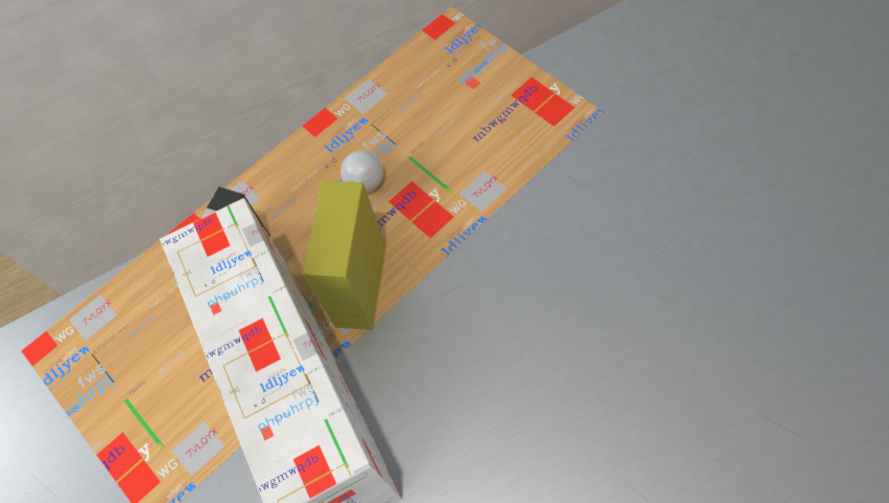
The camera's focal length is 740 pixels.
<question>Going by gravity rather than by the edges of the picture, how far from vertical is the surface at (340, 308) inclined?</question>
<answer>0 deg.</answer>
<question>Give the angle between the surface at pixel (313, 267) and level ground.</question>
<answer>0 deg.</answer>
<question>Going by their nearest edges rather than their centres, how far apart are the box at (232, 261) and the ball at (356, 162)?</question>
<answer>3.9 in.</answer>
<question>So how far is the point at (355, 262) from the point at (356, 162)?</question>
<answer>5.9 in.</answer>
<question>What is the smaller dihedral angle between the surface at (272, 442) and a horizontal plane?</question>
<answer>0 deg.</answer>
